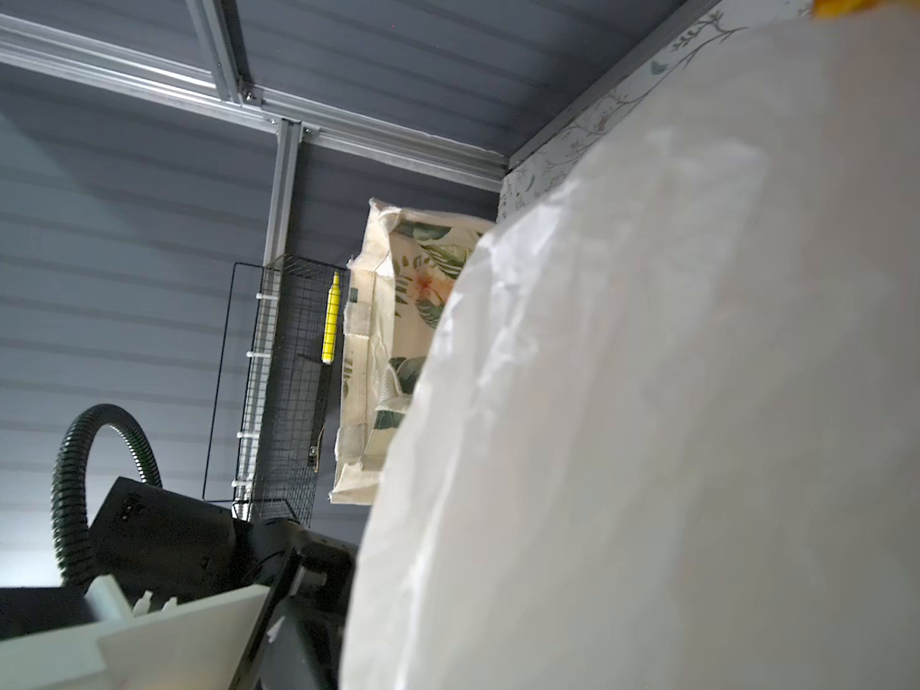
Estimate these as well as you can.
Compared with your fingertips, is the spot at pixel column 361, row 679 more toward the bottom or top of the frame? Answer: bottom
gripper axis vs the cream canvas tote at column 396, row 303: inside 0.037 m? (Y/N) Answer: Y
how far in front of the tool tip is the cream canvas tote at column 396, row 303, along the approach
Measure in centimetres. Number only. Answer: 23.8
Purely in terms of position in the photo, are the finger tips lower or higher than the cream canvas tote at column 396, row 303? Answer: lower
